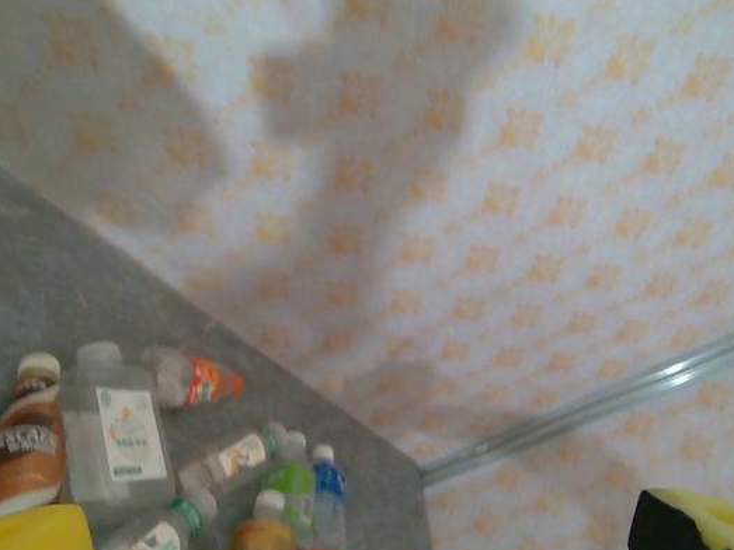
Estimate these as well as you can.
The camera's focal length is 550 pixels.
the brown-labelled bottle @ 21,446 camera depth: 16.1 inches.
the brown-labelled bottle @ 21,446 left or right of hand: Left.
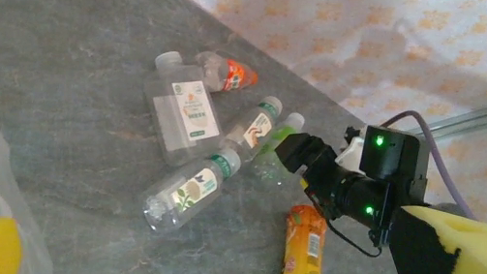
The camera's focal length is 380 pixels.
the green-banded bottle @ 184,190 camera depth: 18.8 inches.
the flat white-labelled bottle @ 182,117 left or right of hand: Left.
